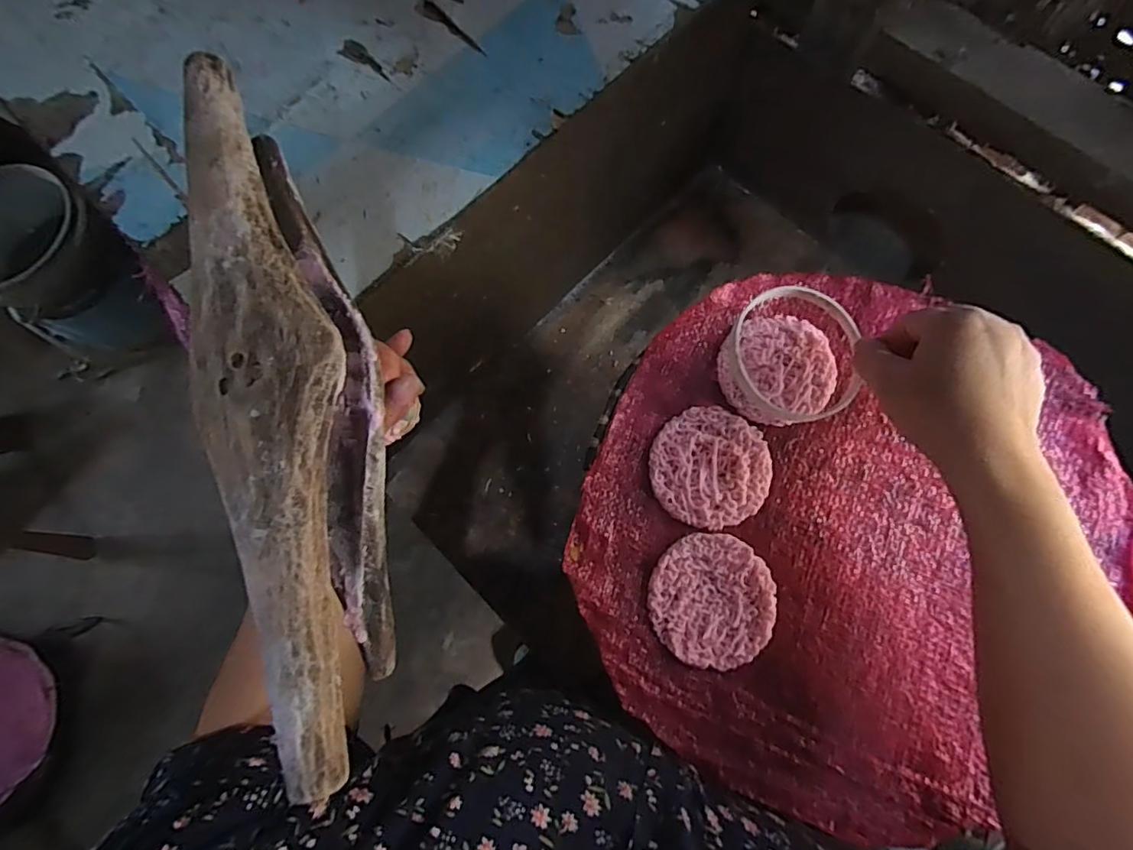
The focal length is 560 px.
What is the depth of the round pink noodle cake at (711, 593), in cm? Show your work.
Endpoints: (711, 533), (711, 670)
Actual size ≈ 8.6 cm
Size in the image = 670 - 533 = 137 px
Distance from the camera = focal length * actual size / size in the image = 560 * 8.6 / 137 = 35.2 cm
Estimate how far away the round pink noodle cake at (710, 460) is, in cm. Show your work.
Endpoints: (711, 405), (711, 531)
Actual size ≈ 8.3 cm
Size in the image = 531 - 405 = 126 px
Distance from the camera = focal length * actual size / size in the image = 560 * 8.3 / 126 = 36.9 cm
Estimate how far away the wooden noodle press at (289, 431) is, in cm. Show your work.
Endpoints: (209, 51), (318, 805)
Actual size ≈ 33.1 cm
Size in the image = sqrt((318 - 209)^2 + (805 - 51)^2) = 762 px
Distance from the camera = focal length * actual size / size in the image = 560 * 33.1 / 762 = 24.3 cm
